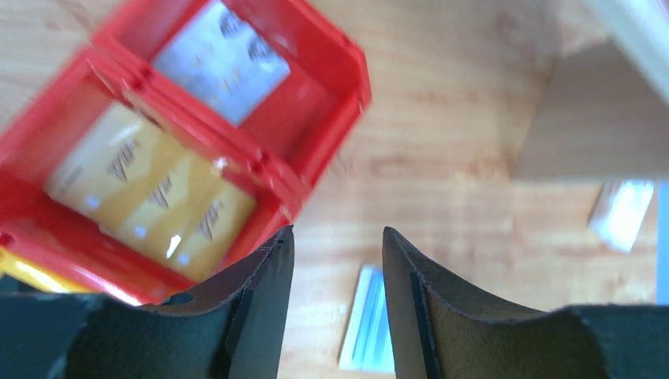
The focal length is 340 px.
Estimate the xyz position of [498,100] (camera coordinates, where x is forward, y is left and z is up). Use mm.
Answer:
(431, -200, 117)

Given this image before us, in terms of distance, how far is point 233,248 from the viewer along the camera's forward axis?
0.971 feet

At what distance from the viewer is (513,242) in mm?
442

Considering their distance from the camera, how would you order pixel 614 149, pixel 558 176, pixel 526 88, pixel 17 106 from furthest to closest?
pixel 526 88
pixel 558 176
pixel 614 149
pixel 17 106

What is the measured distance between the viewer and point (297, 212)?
0.294 metres

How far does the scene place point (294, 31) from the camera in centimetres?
27.5

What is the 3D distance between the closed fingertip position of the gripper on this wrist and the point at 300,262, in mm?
193

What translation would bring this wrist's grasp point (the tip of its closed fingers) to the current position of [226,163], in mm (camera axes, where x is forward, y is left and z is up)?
(105, 84, 39)

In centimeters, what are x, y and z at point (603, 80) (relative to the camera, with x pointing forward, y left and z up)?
(38.7, -30.2, 13.0)

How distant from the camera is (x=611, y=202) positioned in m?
0.490

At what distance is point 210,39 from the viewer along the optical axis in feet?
0.967

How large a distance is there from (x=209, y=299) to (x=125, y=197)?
0.241m

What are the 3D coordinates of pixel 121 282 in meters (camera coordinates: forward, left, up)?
(0.210, 0.136, -0.055)

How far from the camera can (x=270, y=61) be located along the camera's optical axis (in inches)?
12.38

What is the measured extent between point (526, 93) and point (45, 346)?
0.524 metres

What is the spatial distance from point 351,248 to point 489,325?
1.020 feet

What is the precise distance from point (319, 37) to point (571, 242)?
45.6cm

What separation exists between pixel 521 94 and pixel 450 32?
0.132m

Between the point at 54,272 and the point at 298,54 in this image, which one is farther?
the point at 298,54

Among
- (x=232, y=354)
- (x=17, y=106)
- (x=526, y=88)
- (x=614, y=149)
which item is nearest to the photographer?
(x=232, y=354)

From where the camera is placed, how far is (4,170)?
19.2cm

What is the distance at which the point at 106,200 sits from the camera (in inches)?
10.26

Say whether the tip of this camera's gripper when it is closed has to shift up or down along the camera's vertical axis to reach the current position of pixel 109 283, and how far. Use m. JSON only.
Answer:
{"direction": "down", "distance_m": 0.037}

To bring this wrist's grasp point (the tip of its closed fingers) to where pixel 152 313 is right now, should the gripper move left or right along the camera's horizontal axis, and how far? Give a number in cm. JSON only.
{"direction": "left", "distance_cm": 2.1}

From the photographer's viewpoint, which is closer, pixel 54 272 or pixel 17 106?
pixel 54 272

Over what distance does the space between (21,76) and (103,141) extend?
0.231ft

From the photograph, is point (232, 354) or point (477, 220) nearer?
point (232, 354)
